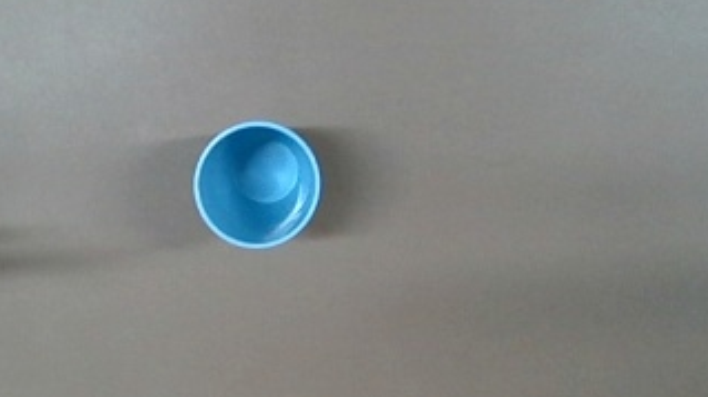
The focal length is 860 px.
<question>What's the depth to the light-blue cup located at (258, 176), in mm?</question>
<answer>631 mm from the camera.</answer>
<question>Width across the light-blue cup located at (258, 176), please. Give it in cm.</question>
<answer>Just about 8.6 cm.</answer>
